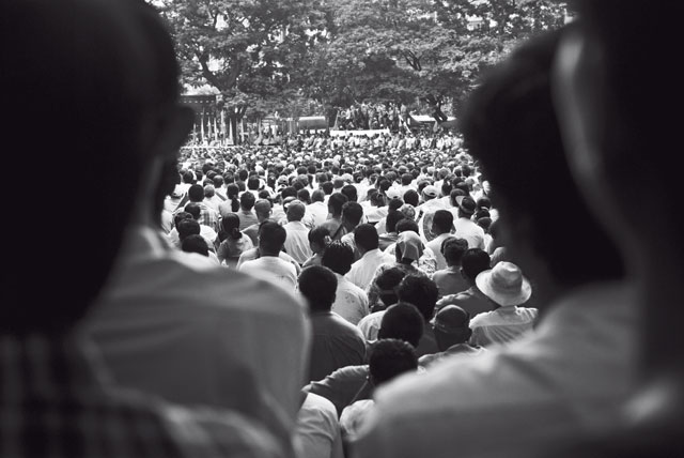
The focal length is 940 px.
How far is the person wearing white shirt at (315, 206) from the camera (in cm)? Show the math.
Endpoints: (313, 190), (320, 224)
Real span: about 37.3 cm
Apparent span = sqrt((320 - 313)^2 + (224 - 190)^2) = 35 px
Depth = focal length * real span / apparent span = 940 * 37.3 / 35 = 1001.8 cm
